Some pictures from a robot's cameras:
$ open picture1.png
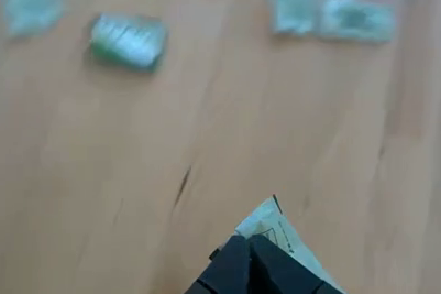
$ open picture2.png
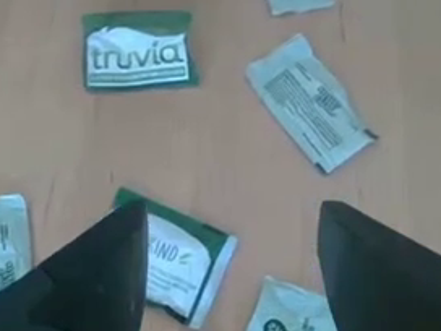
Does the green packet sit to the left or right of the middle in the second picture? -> left
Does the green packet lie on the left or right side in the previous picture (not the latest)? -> left
